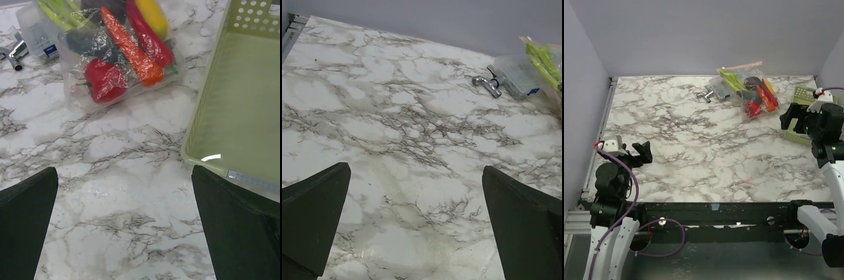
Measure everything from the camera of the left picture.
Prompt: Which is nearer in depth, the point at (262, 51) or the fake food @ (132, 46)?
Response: fake food @ (132, 46)

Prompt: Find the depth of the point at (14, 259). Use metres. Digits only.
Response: 0.093

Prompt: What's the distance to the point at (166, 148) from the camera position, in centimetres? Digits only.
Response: 39.9

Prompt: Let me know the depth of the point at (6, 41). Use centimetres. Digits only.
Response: 53.5

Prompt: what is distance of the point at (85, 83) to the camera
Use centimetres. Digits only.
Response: 39.9

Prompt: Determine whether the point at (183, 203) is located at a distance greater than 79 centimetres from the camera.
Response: nope

